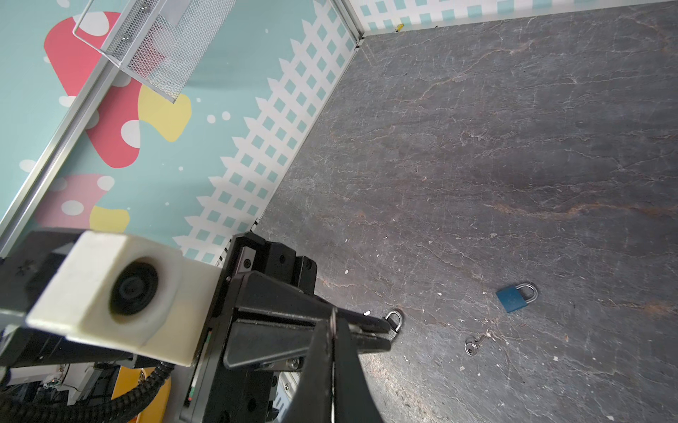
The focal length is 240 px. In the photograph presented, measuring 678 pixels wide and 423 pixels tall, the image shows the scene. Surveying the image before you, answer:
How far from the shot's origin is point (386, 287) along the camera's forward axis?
1.344 ft

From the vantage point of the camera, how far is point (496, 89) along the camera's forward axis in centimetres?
41.9

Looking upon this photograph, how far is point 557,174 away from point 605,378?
0.224m

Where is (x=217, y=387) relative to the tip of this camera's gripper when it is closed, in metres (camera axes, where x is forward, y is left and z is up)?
(0.024, 0.057, -0.037)

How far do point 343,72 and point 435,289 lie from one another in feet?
2.038

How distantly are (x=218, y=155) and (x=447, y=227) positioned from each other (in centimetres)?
58.4

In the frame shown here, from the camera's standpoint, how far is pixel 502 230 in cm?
34.1

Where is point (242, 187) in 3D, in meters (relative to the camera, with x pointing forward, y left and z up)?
(0.718, 0.277, 0.043)

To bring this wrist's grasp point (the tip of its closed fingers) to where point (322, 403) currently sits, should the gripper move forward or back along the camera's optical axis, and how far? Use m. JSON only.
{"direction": "back", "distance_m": 0.036}

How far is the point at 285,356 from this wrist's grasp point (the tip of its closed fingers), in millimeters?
36

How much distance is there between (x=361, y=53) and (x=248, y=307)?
745 millimetres

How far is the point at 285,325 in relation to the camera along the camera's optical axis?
4.79 inches

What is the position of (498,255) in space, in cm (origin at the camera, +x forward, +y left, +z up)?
(33.3, -23.3, -7.0)

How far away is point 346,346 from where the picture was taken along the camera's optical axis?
0.077m

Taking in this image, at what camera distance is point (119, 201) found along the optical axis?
544 mm

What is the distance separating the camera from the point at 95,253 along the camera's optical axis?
7.9 cm

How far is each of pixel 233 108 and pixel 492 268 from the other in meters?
0.655

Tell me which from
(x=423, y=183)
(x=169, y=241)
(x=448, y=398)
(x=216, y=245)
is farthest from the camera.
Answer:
(x=216, y=245)

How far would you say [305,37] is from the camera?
2.246 feet

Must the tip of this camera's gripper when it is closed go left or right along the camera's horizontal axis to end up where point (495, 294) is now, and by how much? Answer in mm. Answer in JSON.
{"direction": "right", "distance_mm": 216}

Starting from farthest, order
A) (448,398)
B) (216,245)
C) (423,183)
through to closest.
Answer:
(216,245)
(423,183)
(448,398)

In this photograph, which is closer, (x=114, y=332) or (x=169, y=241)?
(x=114, y=332)

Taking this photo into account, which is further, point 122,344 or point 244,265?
point 244,265

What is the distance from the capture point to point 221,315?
0.446 feet

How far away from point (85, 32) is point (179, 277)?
1.929 ft

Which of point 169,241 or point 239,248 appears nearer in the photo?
point 239,248

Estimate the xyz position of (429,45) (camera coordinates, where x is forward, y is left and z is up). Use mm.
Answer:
(549, -224, 342)
